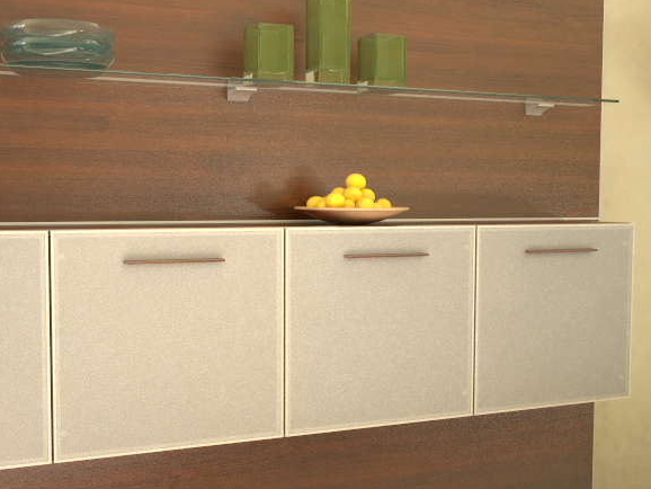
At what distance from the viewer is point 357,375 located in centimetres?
278

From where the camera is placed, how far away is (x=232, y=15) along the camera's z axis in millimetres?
2930

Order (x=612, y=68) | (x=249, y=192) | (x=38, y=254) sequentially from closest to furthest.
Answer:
(x=38, y=254) < (x=249, y=192) < (x=612, y=68)

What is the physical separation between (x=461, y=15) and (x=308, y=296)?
1.17 metres

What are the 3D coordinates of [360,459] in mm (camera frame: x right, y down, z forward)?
(114, 689, 3194)

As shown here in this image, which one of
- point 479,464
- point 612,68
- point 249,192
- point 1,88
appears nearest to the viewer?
point 1,88

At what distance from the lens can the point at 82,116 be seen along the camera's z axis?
108 inches

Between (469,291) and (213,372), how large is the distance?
0.82 metres

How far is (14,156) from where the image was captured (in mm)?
2675

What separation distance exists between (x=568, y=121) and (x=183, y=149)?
141 cm

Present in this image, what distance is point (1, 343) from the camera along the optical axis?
7.71 feet

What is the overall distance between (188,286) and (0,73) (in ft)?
2.36

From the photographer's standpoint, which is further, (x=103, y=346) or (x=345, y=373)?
(x=345, y=373)

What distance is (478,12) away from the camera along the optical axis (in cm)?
331

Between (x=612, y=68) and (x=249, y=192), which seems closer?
(x=249, y=192)

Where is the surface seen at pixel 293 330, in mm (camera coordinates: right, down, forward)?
(-86, 232, 2686)

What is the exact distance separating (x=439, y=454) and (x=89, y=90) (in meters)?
1.63

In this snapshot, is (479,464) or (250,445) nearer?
(250,445)

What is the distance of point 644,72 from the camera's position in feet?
12.1

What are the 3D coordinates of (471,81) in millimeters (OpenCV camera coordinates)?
(482, -537, 3311)

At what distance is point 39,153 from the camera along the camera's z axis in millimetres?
2705

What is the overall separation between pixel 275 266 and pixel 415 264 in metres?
0.43

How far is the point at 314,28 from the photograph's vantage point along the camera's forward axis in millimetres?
2855
